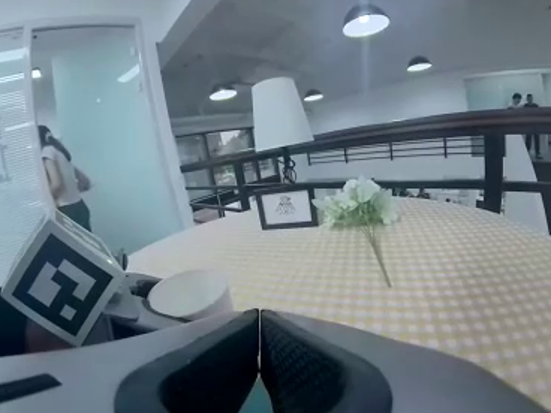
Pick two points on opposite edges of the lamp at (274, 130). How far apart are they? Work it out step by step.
Physical span ~ 13.9 cm
Edge pixels: (254, 132), (309, 127)
Span in pixels = sqrt((309 - 254)**2 + (132 - 127)**2) = 55 px
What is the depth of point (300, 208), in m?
0.552
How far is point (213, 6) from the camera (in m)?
1.343
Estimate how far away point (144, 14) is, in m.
1.545
